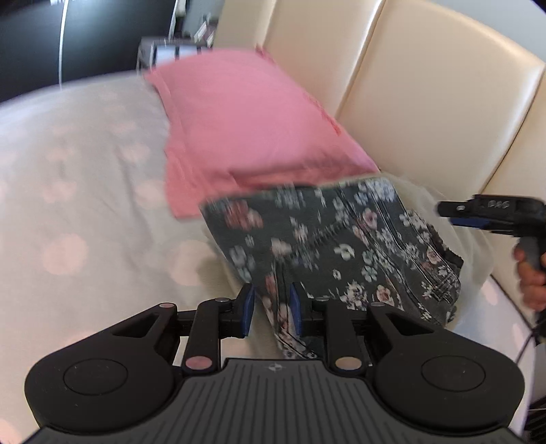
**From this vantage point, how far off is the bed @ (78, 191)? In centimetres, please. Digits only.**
32

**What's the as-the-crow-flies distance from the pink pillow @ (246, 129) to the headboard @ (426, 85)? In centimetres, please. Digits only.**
46

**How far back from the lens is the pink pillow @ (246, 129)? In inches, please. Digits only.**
17

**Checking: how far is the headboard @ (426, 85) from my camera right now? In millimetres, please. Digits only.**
476

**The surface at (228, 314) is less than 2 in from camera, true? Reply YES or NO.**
NO

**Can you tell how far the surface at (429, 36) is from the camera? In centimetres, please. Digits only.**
41

